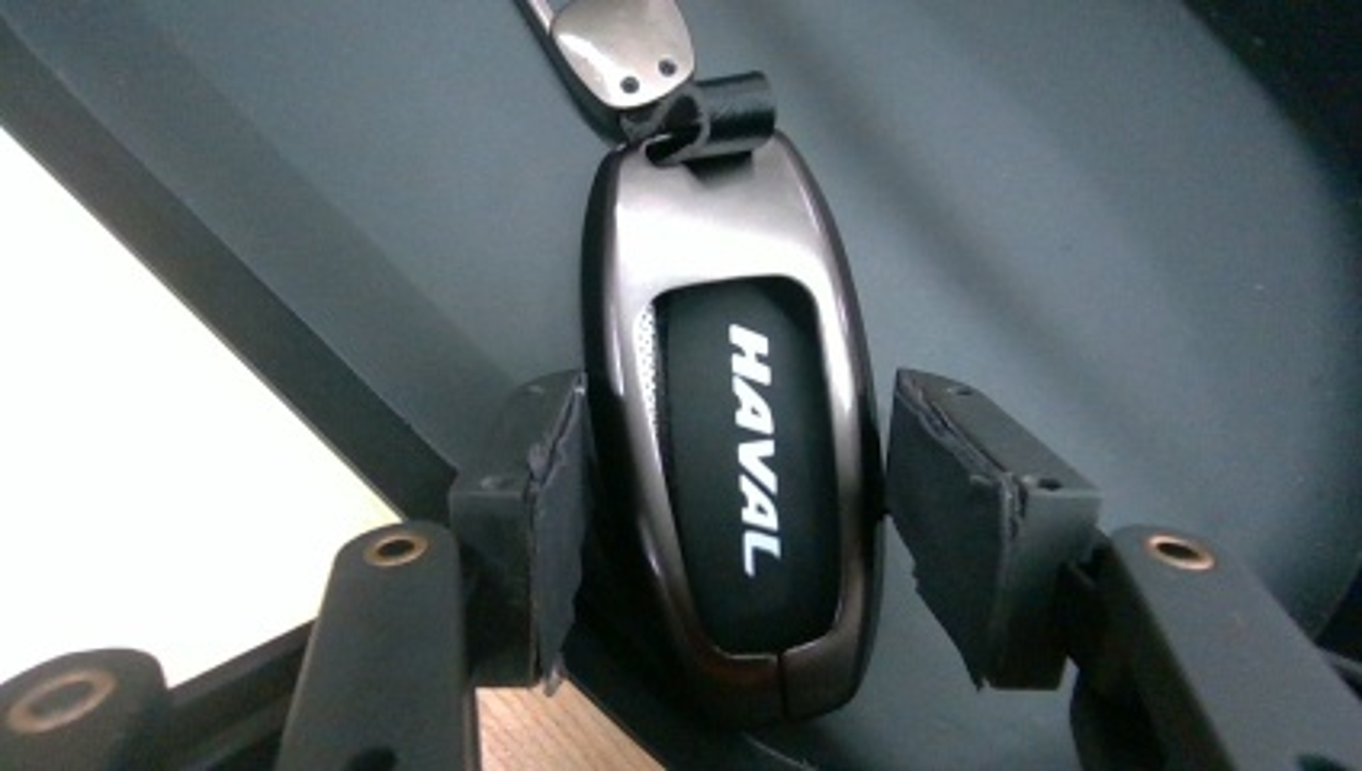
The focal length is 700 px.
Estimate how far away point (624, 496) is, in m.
0.088
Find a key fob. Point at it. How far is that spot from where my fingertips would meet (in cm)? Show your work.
Where the fingertips would meet: pixel (735, 425), depth ≈ 11.2 cm
Key fob: pixel (724, 338), depth ≈ 8.7 cm
Forward = object depth − fingertip depth = 8.7 − 11.2 = -2.5 cm
Right of the fingertips ≈ -0.3 cm
Down from the fingertips ≈ -1.2 cm
Total distance = √(forward² + right² + down²) = √((-2.5)² + (-0.3)² + (-1.2)²) = 2.8 cm
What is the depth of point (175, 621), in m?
0.113
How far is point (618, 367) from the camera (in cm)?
8.7
